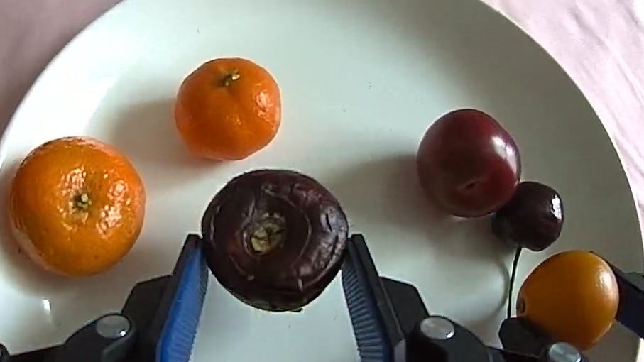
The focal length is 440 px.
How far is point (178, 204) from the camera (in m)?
0.155
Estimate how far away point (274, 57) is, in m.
0.186
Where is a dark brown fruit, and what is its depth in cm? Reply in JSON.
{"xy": [274, 233], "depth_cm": 11.2}
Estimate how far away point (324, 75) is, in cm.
18.6
